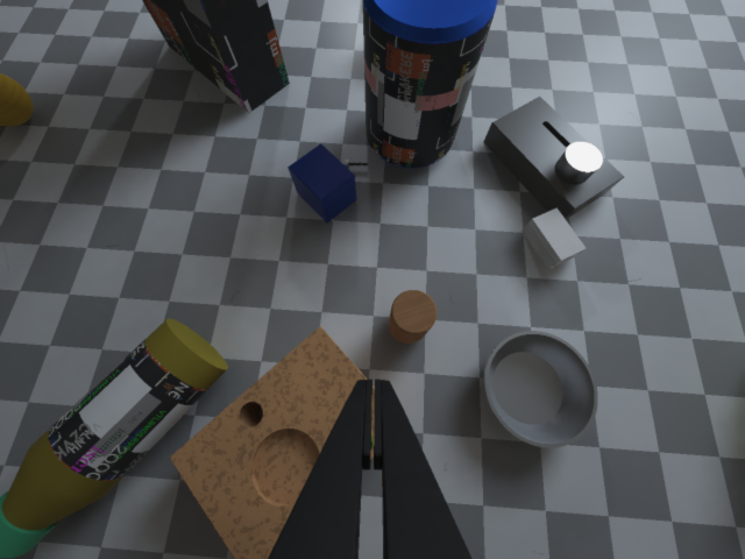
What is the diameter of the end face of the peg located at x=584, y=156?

1 inch

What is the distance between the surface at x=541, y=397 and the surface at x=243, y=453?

7 inches

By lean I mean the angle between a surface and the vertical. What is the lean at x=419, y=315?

90°

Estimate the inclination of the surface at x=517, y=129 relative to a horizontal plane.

0°

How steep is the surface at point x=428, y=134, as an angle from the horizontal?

90°

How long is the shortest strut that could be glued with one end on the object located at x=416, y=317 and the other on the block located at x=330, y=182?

3 inches

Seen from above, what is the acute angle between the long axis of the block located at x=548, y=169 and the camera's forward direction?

33°

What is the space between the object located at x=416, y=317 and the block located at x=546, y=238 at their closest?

4 inches

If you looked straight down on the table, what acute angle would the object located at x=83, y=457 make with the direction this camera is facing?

41°

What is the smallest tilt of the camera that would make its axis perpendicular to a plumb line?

71°

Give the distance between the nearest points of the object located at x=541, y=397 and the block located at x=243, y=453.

2 inches

